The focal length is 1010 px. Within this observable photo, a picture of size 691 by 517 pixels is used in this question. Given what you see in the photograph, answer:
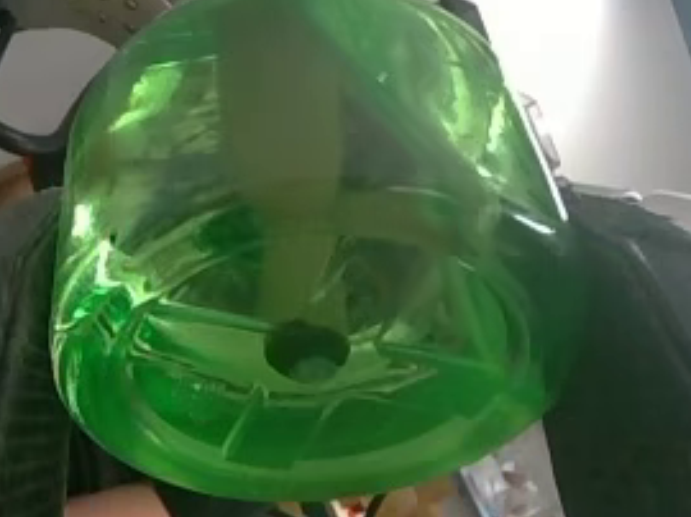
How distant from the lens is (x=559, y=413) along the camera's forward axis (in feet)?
0.304

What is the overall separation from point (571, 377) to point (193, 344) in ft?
0.103

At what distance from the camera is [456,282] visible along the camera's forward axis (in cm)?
7.9

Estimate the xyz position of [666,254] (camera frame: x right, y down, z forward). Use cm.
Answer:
(2.4, 0.0, 8.0)

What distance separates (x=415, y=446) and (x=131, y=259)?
30mm

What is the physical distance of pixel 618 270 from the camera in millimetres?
80

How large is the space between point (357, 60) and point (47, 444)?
1.57 inches

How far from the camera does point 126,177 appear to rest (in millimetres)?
81

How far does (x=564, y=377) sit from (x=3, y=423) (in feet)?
0.149

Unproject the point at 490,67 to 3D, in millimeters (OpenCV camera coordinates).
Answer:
(13, -17, 93)

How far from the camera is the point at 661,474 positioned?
75 mm

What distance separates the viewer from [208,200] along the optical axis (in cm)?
7.5

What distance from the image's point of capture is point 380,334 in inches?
3.24

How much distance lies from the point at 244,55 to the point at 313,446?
34mm

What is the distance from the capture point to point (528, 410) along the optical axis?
8.8cm

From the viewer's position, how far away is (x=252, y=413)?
3.39 inches

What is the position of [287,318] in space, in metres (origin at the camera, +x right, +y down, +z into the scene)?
(-0.005, 0.005, 0.081)
